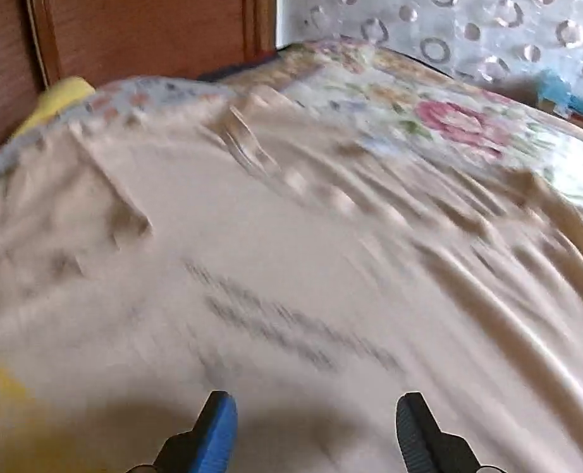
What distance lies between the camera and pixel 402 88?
101.6 cm

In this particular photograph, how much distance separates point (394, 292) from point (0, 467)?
149mm

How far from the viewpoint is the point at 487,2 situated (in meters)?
1.379

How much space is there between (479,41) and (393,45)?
428mm

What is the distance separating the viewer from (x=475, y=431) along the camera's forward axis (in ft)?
0.308

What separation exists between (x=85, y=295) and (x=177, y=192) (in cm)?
6.7

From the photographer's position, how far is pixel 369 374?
0.361 ft

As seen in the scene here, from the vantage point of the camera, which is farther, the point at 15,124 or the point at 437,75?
the point at 437,75

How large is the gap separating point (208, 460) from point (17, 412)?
0.076m

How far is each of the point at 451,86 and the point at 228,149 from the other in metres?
1.111

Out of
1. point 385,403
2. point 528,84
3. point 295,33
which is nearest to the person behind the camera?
point 385,403

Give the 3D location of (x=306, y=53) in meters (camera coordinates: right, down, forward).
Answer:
(0.039, -0.571, 1.113)

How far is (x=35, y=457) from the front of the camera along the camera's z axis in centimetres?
8.6

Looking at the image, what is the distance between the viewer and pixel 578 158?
821 mm

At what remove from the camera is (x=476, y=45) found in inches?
60.23

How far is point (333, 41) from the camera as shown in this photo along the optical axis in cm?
122.6

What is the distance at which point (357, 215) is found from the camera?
0.544 ft

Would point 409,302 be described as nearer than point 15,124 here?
Yes

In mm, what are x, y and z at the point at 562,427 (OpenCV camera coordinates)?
(87, 58, 91)

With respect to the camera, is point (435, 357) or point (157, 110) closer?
point (435, 357)

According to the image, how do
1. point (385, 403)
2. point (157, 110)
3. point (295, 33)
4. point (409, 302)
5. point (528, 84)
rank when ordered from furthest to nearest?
point (295, 33) → point (528, 84) → point (157, 110) → point (409, 302) → point (385, 403)

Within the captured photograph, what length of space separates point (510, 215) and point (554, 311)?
59 mm

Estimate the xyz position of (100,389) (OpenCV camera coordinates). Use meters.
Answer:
(-0.061, 0.045, 0.105)
